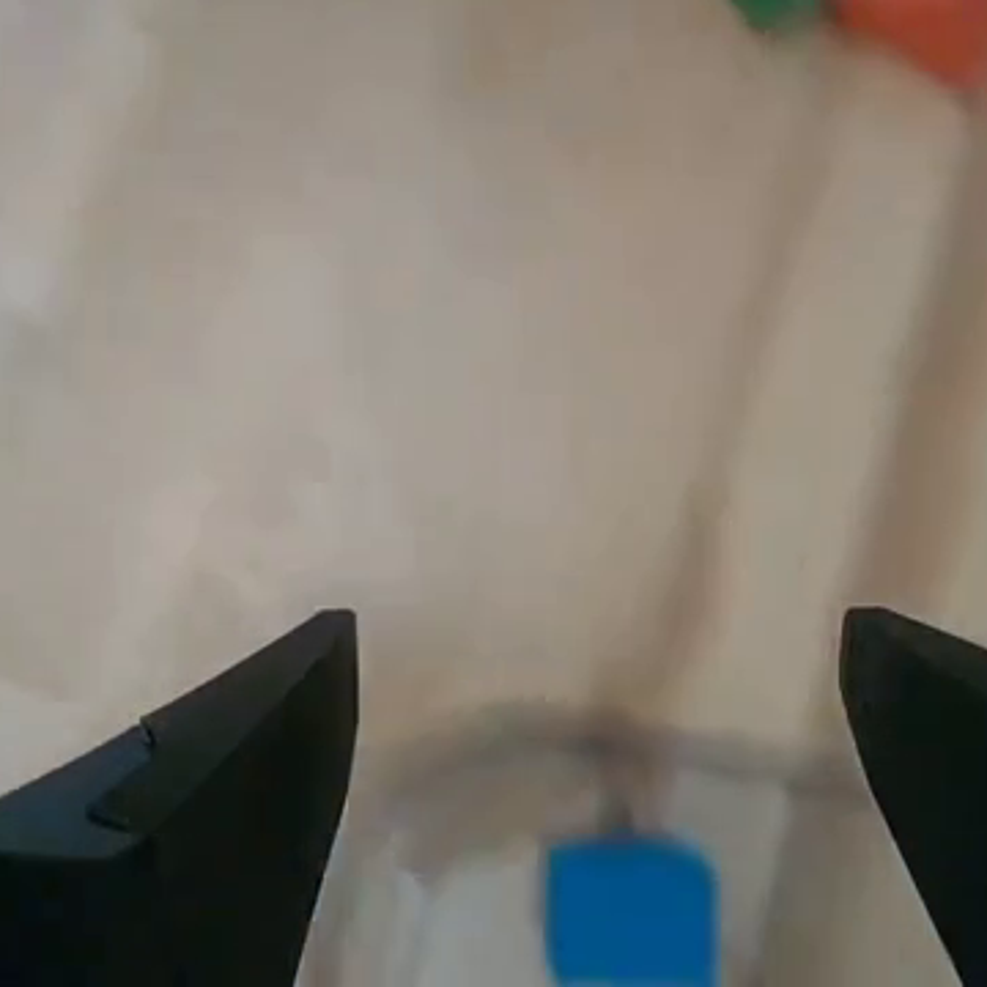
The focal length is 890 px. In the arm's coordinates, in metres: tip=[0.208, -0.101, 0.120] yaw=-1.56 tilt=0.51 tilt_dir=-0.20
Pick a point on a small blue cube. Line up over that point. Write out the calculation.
Small blue cube: pixel (626, 908)
Where the gripper would land: (493, 647)
Gap right in the image ≈ 0.028 m
Gap up in the image ≈ -0.059 m
Image right, in the arm's axes = (cos(yaw), sin(yaw)) = (cos(-1.56), sin(-1.56)) = (0.011, -1.000)
Image up, in the arm's axes = (-sin(yaw), cos(yaw)) = (1.000, 0.011)
Move = gap right × image right + gap up × image up = 0.028 × (0.011, -1.000) + (-0.059) × (1.000, 0.011) = (-0.059, -0.029) m
New position = tip + move = (0.208, -0.101) + (-0.059, -0.029) = (0.149, -0.130) m
Length of the move = √((-0.059)² + (-0.029)²) = 0.066 m
Lined up already (within 0.02 m)? 0.066 ≥ 0.02, so no
